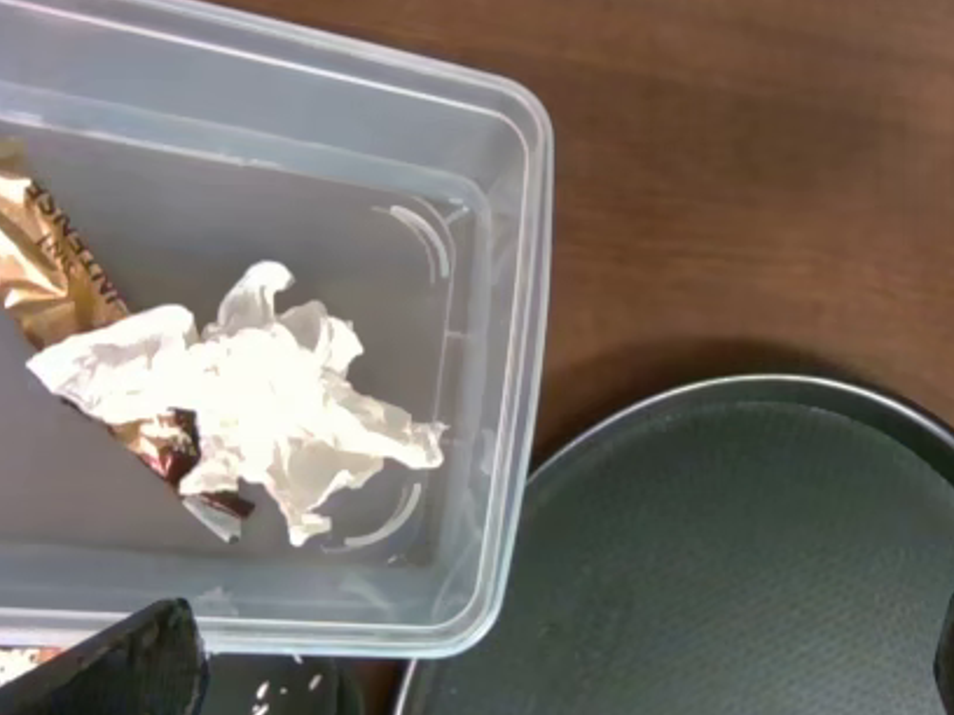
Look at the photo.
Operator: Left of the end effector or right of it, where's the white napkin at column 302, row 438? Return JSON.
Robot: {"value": "left"}
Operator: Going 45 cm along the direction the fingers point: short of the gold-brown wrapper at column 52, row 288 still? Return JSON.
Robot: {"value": false}
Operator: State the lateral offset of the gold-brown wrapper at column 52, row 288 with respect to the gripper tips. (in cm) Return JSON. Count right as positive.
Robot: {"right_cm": -19.5}
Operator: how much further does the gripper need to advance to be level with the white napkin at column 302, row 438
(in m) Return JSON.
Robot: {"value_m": 0.169}
